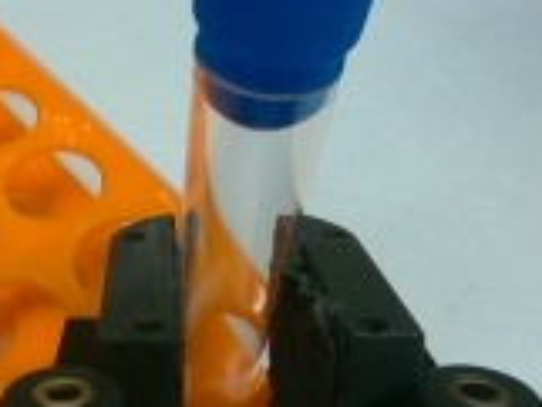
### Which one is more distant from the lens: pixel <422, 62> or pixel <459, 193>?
pixel <422, 62>

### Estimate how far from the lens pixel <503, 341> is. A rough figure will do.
about 18 centimetres

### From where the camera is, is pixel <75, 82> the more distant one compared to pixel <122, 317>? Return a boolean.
true

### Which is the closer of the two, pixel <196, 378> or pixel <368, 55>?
pixel <196, 378>

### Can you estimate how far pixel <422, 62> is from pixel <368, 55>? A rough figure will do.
about 2 centimetres

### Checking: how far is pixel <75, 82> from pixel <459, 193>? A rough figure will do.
about 12 centimetres

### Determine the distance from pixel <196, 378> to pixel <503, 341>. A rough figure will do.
about 11 centimetres

